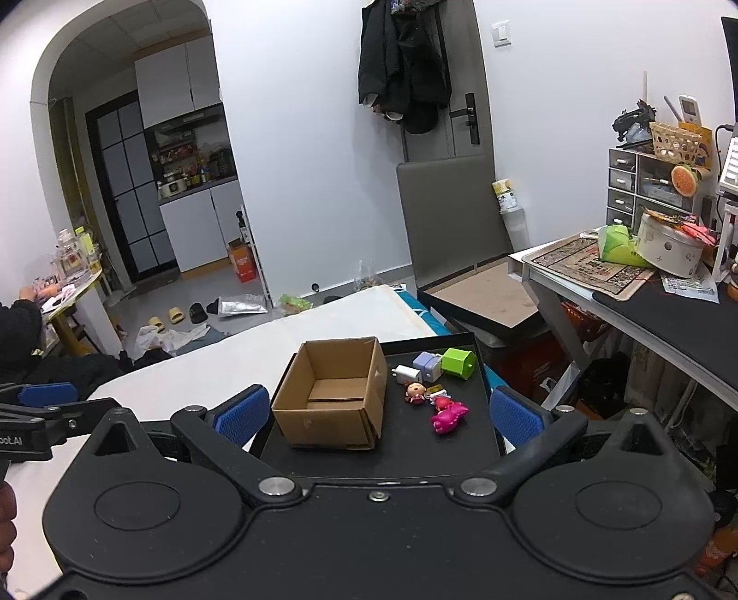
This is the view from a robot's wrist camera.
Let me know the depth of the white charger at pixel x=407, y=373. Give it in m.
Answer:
0.660 m
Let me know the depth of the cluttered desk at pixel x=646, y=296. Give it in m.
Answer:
0.400 m
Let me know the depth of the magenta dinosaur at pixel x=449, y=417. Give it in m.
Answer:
0.548 m
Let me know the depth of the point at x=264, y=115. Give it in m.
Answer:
1.518 m
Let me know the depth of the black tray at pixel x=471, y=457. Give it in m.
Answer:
0.504 m
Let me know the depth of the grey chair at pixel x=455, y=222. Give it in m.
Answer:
1.150 m
